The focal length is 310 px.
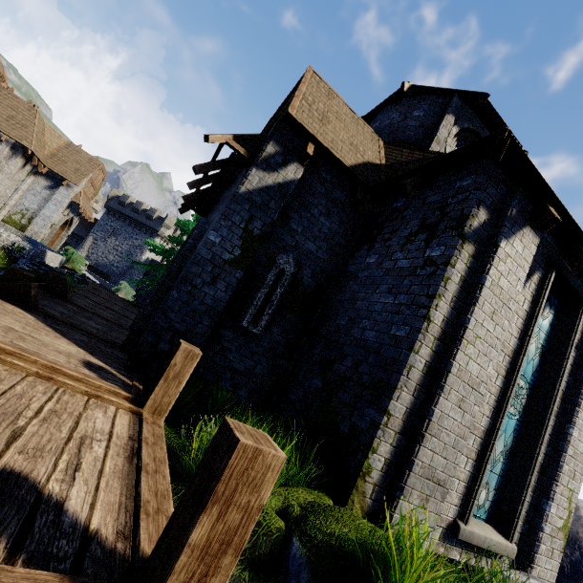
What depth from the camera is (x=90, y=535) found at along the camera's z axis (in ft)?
6.62

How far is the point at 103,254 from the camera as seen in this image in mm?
45042

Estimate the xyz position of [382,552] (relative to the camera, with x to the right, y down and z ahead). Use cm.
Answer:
(84, 241, 284)

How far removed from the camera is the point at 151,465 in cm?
299

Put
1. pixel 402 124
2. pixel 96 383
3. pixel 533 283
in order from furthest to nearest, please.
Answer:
1. pixel 402 124
2. pixel 533 283
3. pixel 96 383

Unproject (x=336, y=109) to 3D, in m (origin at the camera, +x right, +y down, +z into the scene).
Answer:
(1.27, -5.09, 8.54)

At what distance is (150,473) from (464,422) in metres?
4.36

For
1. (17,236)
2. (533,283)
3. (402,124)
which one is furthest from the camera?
(17,236)

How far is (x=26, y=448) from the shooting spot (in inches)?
96.4

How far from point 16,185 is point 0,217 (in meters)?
2.67

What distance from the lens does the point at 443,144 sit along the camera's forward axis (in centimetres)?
1012

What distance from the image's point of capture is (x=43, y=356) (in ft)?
12.9

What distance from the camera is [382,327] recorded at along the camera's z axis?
17.1ft

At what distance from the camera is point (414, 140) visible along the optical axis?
10.2 m

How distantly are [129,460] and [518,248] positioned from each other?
6.33 m

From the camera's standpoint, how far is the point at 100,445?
3030 mm

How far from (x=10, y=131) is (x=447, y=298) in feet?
95.0

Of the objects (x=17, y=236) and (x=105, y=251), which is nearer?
(x=17, y=236)

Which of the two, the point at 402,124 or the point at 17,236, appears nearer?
the point at 402,124

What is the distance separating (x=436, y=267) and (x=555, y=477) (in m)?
4.85

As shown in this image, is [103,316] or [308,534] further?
[103,316]

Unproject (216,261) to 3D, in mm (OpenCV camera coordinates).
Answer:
(-1477, -598, 6003)

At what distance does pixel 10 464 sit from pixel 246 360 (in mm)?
4445
